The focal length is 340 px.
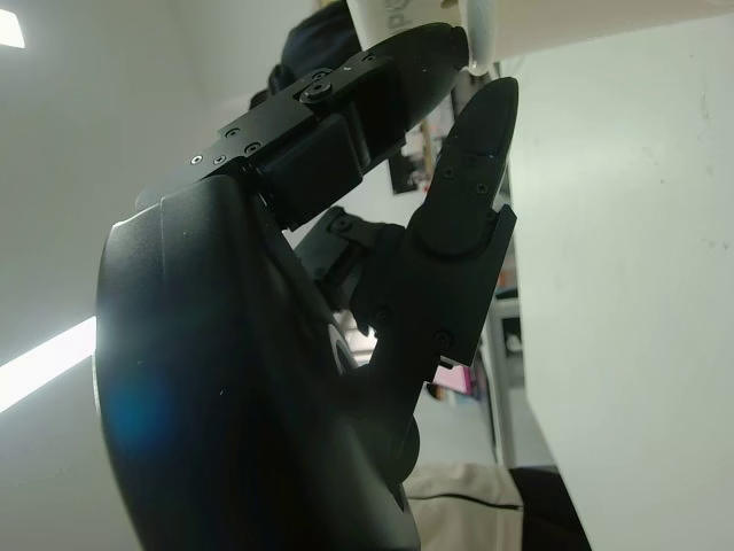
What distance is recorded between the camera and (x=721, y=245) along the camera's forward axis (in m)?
0.188

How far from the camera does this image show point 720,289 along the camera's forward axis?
0.637 ft

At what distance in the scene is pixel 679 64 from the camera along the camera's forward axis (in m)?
0.192
